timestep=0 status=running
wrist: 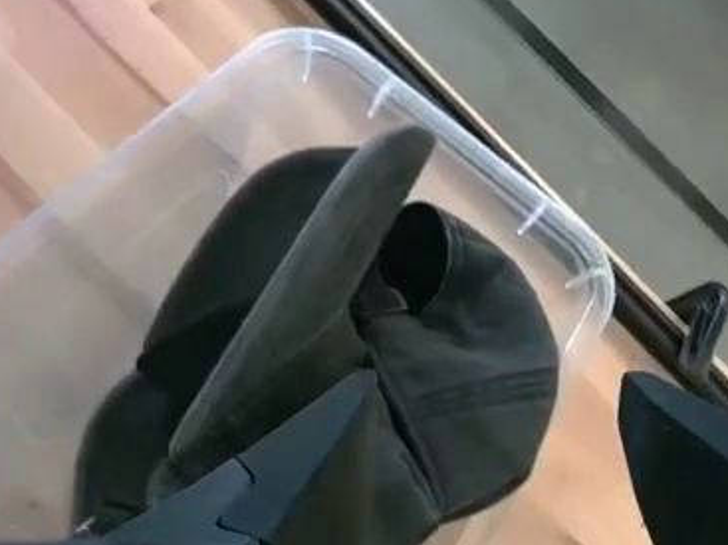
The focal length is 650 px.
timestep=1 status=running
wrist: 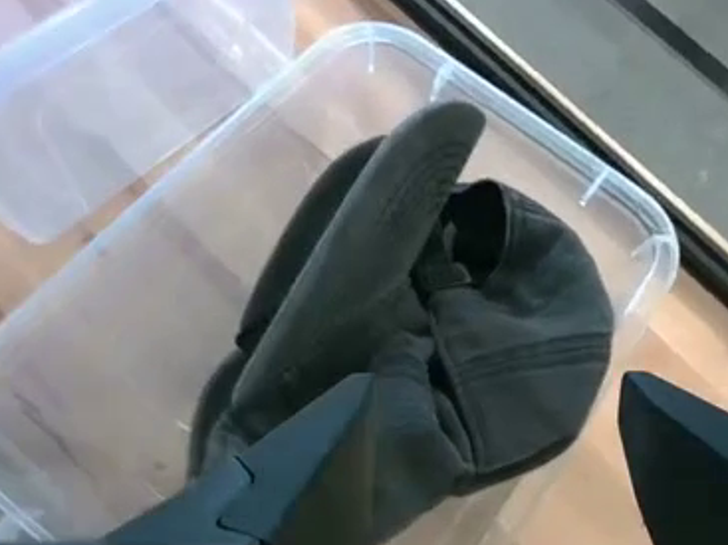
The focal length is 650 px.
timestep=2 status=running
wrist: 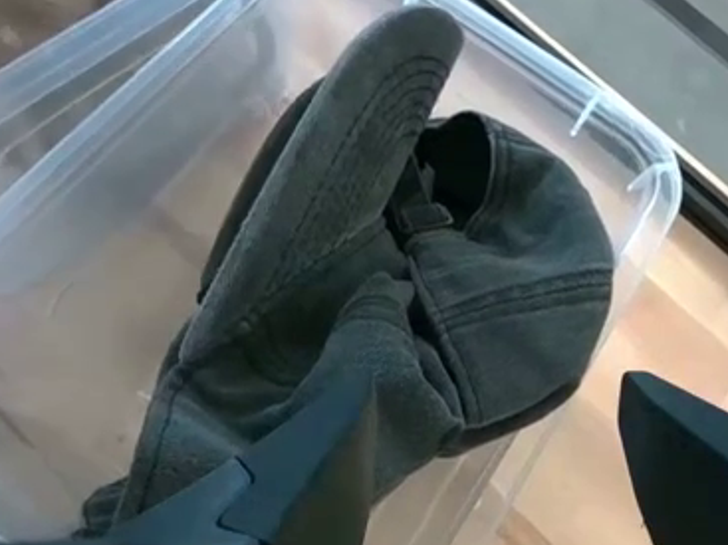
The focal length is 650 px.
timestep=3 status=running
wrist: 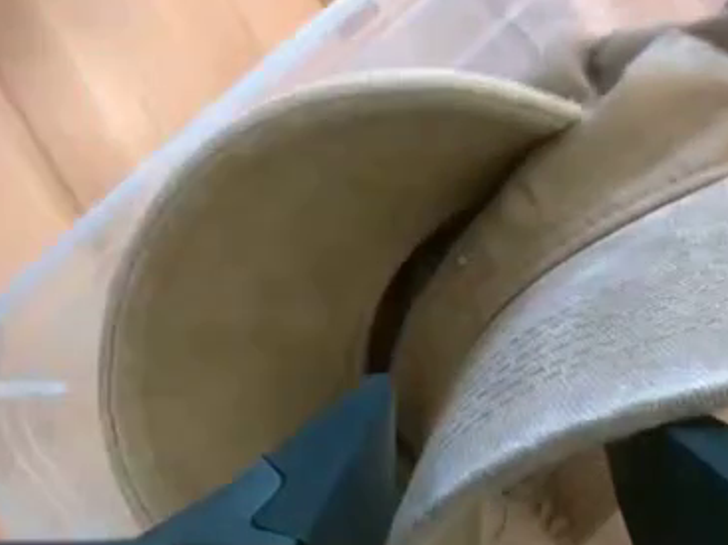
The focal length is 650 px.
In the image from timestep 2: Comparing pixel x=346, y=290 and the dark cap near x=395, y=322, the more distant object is pixel x=346, y=290.
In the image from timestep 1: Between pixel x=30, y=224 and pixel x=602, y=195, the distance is 0.31 m.
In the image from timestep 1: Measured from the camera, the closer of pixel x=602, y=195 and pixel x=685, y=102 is pixel x=602, y=195.
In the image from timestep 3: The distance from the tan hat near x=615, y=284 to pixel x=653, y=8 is 0.26 m.
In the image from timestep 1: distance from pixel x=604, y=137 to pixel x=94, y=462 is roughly 0.40 m
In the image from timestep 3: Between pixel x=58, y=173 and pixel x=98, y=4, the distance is 0.09 m.
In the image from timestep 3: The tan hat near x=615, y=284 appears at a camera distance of 0.10 m.
